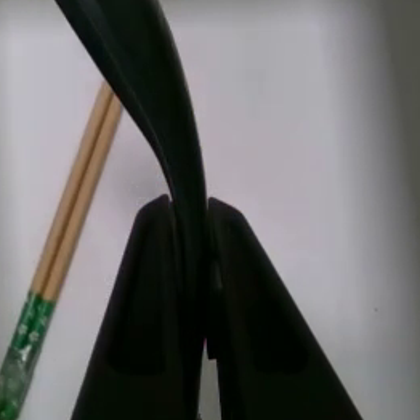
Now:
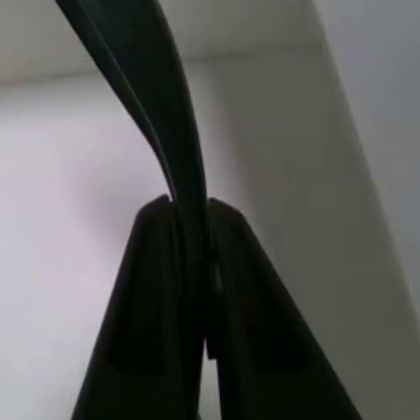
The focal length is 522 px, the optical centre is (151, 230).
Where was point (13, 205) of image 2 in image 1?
hidden
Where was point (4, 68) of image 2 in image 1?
out of view
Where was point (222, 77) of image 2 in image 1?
[392, 1]
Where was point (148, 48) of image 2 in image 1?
on the gripper
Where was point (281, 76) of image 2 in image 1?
out of view
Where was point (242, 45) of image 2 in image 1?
out of view
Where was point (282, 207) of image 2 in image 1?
out of view
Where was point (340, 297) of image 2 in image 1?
out of view
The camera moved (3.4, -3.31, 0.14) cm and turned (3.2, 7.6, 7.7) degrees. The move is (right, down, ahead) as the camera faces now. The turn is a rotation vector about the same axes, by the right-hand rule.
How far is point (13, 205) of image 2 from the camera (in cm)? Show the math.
Same point in image 1: hidden, so can't triangulate
Estimated depth ~ 25.8 cm
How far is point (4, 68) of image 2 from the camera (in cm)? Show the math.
Same point in image 1: out of view, so can't triangulate
Estimated depth ~ 25.3 cm
